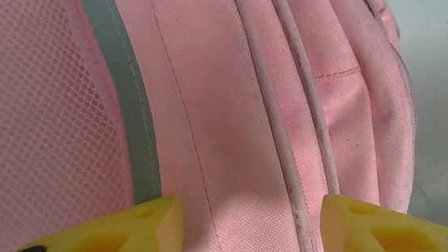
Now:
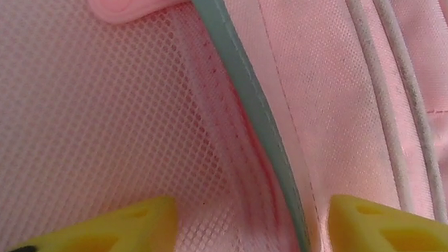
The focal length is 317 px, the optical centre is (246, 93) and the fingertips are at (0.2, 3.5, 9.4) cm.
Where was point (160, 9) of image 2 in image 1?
out of view
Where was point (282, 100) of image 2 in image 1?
[159, 44]
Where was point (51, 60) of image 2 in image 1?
out of view
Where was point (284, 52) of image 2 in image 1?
[164, 4]
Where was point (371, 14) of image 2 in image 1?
out of view
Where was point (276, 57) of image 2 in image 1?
[155, 7]
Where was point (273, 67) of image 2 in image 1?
[151, 15]
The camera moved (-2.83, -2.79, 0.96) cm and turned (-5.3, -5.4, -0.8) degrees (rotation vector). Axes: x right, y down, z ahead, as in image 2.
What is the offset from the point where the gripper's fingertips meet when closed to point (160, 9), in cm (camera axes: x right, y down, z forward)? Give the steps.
Match in image 1: out of view, so can't triangulate
Estimated depth ≈ 8.1 cm
Right of the camera = (x − centre x) × depth / focal length = (160 − 246) × 8.1 / 317 = -2.2 cm
Down from the camera = (y − centre y) × depth / focal length = (9 − 93) × 8.1 / 317 = -2.1 cm
From the fingertips = (right, down, depth) − fingertips = (-2.2, -2.1, 8.1) − (0.2, 3.5, 9.4) = (-2.4, -5.6, -1.3) cm
Between the fingers? no
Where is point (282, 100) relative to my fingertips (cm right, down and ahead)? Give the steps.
Match in image 1: (159, 44)
Lens distortion: small
With the camera's turn undone = (159, 44) rotated by (5.3, 5.4, 0.8) degrees = (190, 14)
Shift in x = 190 − 282 = -92 px
Pixels from centre = 190 − 246 = -56 px
Depth = (focal length × move right − pixels from centre × move ahead) / shift = (317 × (-2.83) − (-56) × 0.96) / (-92) = (-897.11 − (-53.76)) / (-92) = -843.35 / (-92) = 9.2 cm
Right of the camera = (x − centre x) × depth / focal length = (282 − 246) × 9.2 / 317 = 1.0 cm
Down from the camera = (y − centre y) × depth / focal length = (100 − 93) × 9.2 / 317 = 0.2 cm
From the fingertips = (right, down, depth) − fingertips = (1.0, 0.2, 9.2) − (0.2, 3.5, 9.4) = (0.8, -3.3, -0.2) cm
Between the fingers? no
